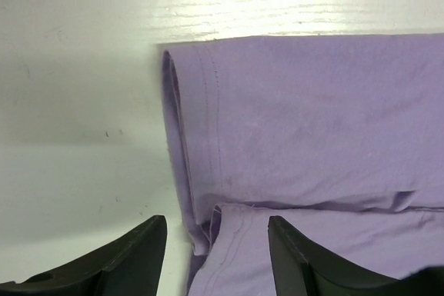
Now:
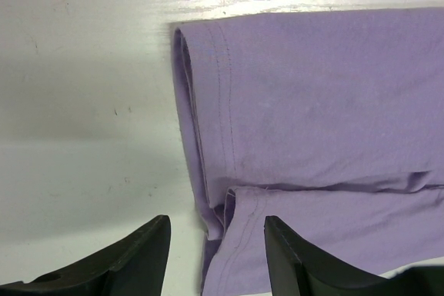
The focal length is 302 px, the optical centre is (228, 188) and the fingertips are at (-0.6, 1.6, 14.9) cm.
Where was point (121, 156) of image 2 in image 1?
[111, 174]
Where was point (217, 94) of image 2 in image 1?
[205, 114]
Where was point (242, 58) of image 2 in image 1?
[229, 79]
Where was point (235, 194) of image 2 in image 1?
[221, 210]
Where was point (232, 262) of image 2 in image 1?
[216, 277]
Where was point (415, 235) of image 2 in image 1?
[400, 255]
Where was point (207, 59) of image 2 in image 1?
[195, 80]
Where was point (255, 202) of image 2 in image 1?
[240, 219]
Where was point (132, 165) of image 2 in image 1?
[121, 182]
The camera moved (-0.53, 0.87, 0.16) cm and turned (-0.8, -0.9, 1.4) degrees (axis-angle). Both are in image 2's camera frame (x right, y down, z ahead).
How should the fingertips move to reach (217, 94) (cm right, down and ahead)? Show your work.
In image 1: (205, 114)
Lens distortion: small
Without the rotation = (205, 114) rotated by (0.8, 0.9, -1.4) degrees = (208, 110)
Disparity in y = 110 - 94 = 16 px
Pixels from centre = 110 - 188 = -78 px
Depth = (focal length × move down - pixels from centre × move ahead) / disparity = (302 × 0.87 - (-78) × 0.16) / 16 = (262.74 - (-12.48)) / 16 = 275.22 / 16 = 17.2 cm
Right of the camera = (x - centre x) × depth / focal length = (217 - 228) × 17.2 / 302 = -0.6 cm
Down from the camera = (y - centre y) × depth / focal length = (94 - 188) × 17.2 / 302 = -5.4 cm
From the fingertips = (right, down, depth) - fingertips = (-0.6, -5.4, 17.2) - (-0.6, 1.6, 14.9) = (0.0, -7.0, 2.3) cm
Is that point where the fingertips would close? no
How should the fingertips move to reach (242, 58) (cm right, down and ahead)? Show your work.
In image 1: (229, 79)
Lens distortion: small, but the shift is too small to rely on once the turn is undone
Depth ≈ 16.0 cm
Right of the camera = (x - centre x) × depth / focal length = (242 - 228) × 16.0 / 302 = 0.7 cm
Down from the camera = (y - centre y) × depth / focal length = (58 - 188) × 16.0 / 302 = -6.9 cm
From the fingertips = (right, down, depth) - fingertips = (0.7, -6.9, 16.0) - (-0.6, 1.6, 14.9) = (1.3, -8.5, 1.1) cm
Is that point where the fingertips would close? no
